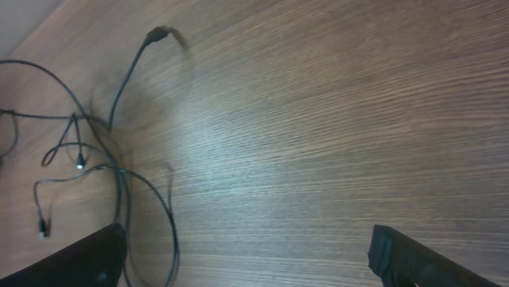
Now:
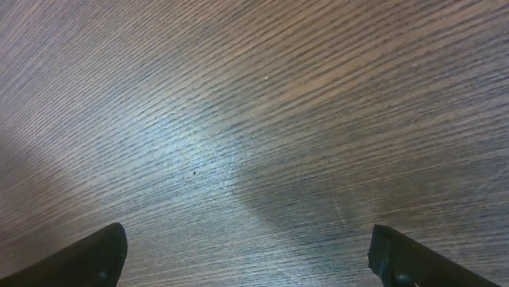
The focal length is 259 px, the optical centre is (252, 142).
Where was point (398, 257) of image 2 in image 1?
on the gripper
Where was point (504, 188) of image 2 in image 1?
[397, 217]
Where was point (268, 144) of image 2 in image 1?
[290, 171]
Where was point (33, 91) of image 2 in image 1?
[163, 109]
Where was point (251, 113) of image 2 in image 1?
[285, 153]
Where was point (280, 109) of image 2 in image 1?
[300, 154]
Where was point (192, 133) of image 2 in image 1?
[251, 155]
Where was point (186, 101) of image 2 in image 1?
[252, 138]
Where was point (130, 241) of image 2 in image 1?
[200, 208]
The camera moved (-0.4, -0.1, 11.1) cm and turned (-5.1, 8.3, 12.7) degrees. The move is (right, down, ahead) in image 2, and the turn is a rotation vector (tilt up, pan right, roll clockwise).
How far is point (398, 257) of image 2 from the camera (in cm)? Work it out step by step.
Same point in image 1: it moves with the camera, so can't triangulate
Depth by eye: about 7.9 cm
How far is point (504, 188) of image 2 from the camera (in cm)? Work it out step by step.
Same point in image 1: (397, 217)
Lens distortion: small
Corrected for the turn = (397, 217) rotated by (5.1, -8.3, -12.7) degrees = (359, 162)
Shift in x = 359 - 504 = -145 px
Pixels from centre = 359 - 252 = 107 px
Depth = (focal length * move right - pixels from centre * move ahead) / shift = (259 * (-0.4) - 107 * 11.1) / (-145) = (-103.6 - 1187.7) / (-145) = -1291.3 / (-145) = 8.9 cm
